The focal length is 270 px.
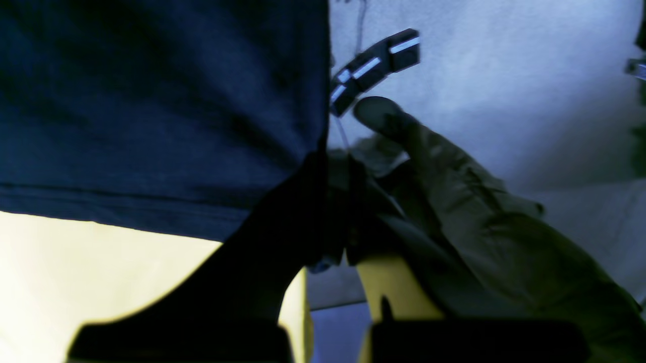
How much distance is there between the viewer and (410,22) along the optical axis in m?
0.854

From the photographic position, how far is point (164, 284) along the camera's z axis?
0.299 meters

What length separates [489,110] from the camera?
1.087 m

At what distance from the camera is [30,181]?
186 millimetres

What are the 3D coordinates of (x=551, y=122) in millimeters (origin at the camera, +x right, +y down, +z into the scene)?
(966, -267, 1174)

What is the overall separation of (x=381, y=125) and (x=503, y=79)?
1.620ft

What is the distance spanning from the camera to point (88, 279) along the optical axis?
0.880 feet

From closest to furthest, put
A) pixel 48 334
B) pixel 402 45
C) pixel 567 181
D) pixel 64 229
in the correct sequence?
pixel 64 229 < pixel 48 334 < pixel 402 45 < pixel 567 181

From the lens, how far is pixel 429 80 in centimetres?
95.7

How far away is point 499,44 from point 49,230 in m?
1.192

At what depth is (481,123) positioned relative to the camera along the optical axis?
112.0 cm

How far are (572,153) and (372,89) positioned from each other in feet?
3.619

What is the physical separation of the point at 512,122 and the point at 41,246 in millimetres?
1398

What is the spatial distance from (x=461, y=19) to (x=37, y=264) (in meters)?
1.091

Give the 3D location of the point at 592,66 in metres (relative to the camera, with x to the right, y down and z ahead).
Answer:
(1.014, -0.453, 1.034)

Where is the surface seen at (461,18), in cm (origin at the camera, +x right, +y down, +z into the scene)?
(41.7, -52.3, 85.5)

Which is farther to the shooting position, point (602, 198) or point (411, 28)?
point (602, 198)

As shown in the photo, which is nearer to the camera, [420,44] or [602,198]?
[420,44]

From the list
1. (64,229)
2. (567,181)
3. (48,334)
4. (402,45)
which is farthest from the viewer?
(567,181)

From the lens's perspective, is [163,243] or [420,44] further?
[420,44]

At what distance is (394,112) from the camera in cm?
98.1

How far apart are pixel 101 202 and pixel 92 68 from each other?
0.096m

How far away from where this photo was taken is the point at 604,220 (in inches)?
60.59
